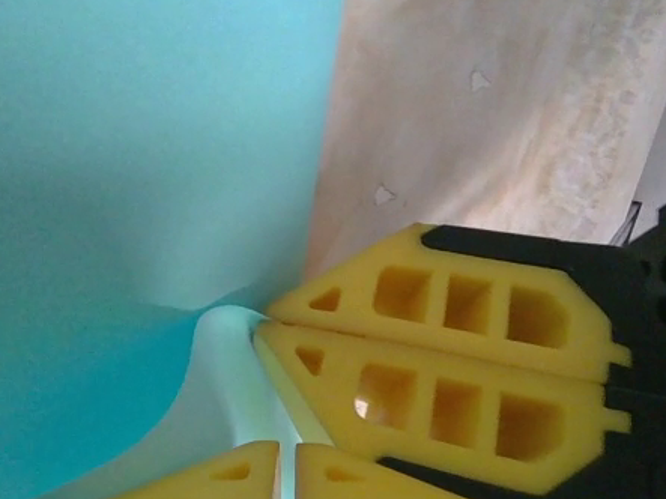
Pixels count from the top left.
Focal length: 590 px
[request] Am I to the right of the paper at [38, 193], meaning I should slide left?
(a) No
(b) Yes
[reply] b
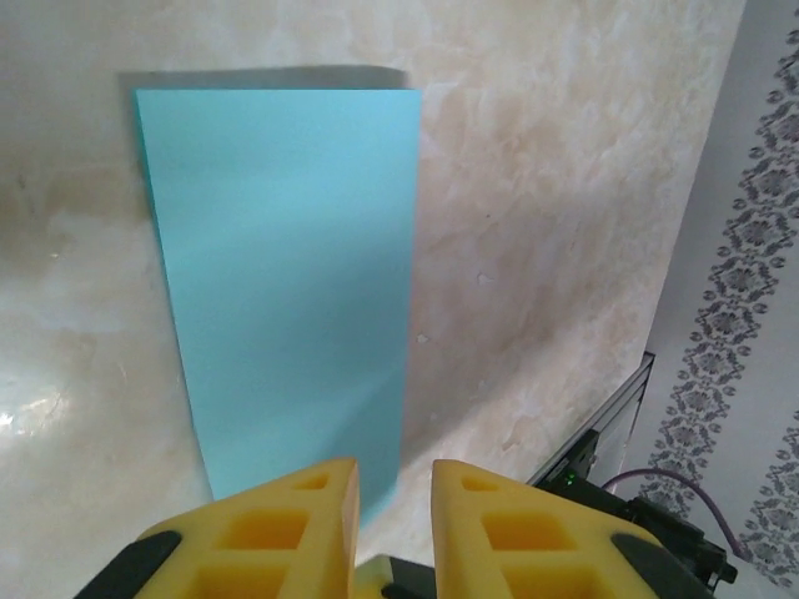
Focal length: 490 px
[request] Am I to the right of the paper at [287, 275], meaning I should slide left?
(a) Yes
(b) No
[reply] a
